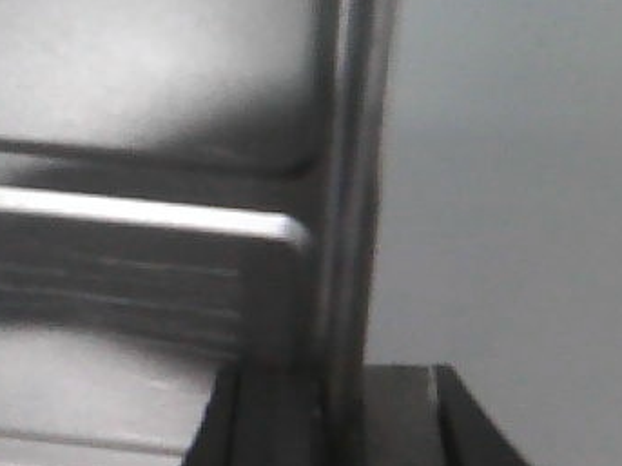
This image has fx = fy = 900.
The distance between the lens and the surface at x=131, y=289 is 0.12 meters.
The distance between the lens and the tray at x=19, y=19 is 0.12 meters.
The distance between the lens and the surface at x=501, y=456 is 0.09 meters.
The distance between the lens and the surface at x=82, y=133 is 0.12 meters.
